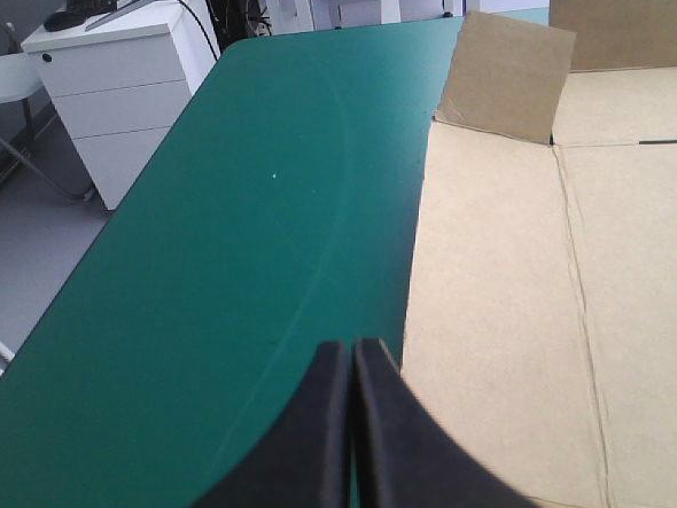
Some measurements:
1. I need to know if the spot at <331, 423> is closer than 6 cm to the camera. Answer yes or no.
no
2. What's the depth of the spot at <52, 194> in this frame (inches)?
I'd estimate 82.3 in.
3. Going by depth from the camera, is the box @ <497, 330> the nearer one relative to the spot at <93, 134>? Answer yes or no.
yes
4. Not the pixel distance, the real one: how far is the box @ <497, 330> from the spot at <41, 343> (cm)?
My estimate is 29.7 cm.
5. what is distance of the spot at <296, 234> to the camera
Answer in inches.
The camera is 17.0 in from the spot at <296, 234>.
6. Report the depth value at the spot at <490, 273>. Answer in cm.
Around 35.9 cm.
